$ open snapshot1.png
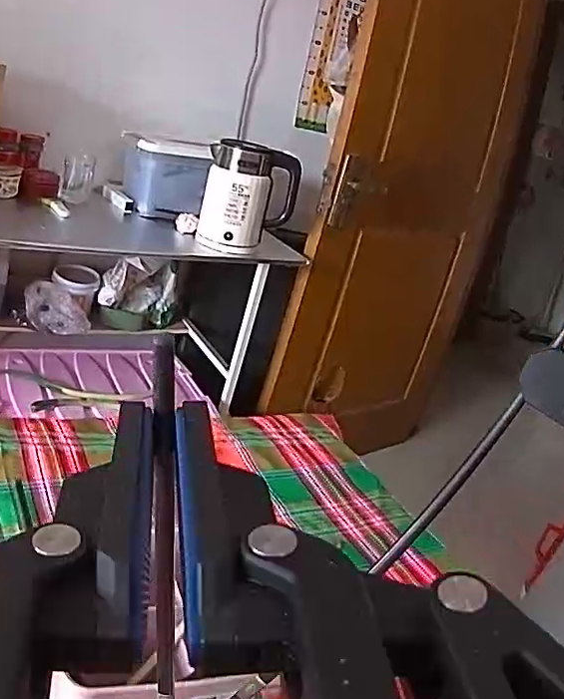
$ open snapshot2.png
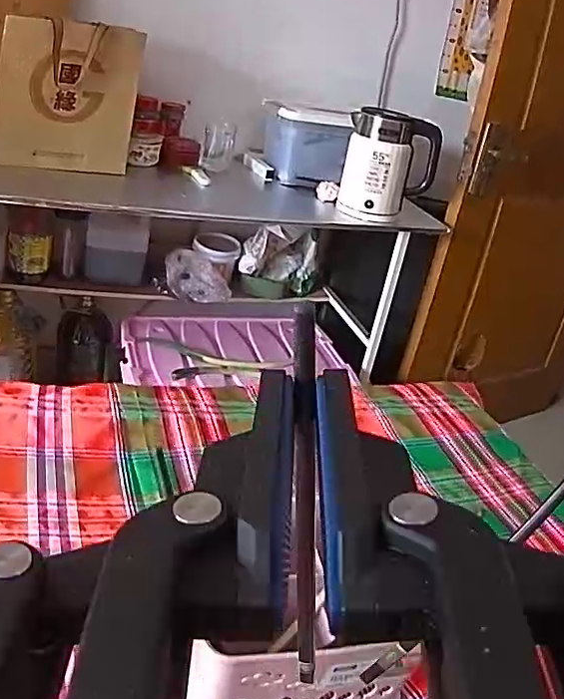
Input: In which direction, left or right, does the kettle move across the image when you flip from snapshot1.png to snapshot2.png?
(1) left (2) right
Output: 2
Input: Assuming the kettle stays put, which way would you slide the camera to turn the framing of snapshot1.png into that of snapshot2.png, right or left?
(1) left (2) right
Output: 1
